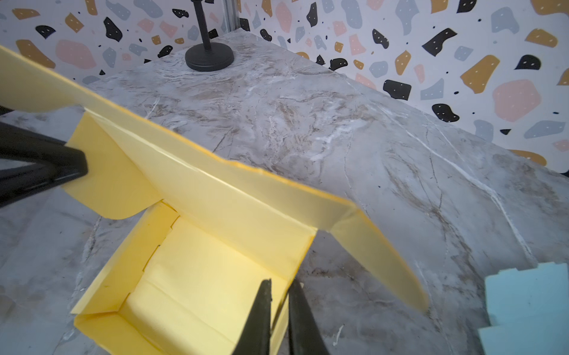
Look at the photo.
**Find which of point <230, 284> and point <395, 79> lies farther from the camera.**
point <395, 79>

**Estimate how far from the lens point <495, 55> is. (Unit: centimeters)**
31.9

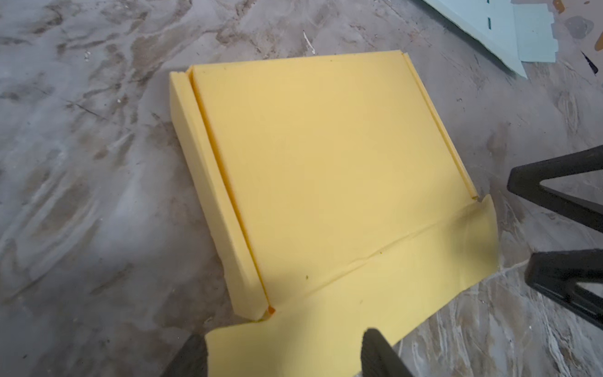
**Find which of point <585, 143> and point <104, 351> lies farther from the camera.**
point <585, 143>

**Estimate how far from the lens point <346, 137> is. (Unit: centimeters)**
16.1

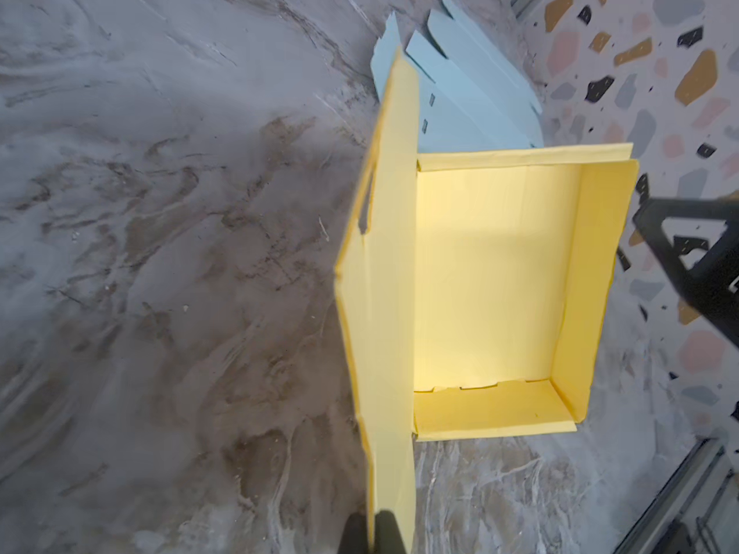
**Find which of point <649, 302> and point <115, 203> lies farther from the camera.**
point <649, 302>

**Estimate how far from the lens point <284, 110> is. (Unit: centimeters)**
30.8

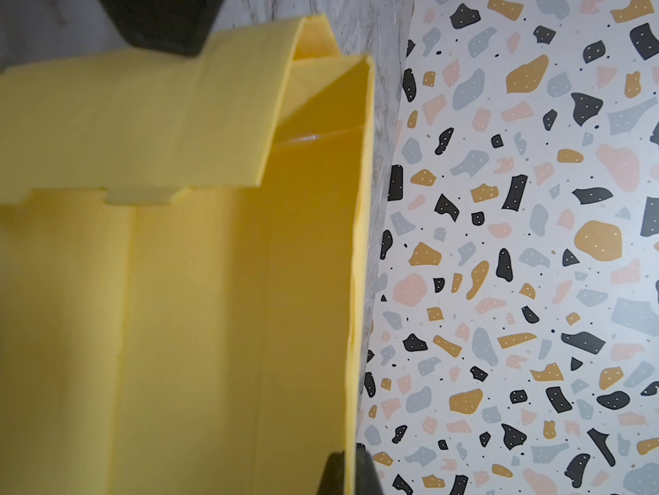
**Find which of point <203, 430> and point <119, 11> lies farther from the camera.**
point <203, 430>

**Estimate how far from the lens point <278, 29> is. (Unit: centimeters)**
8.4

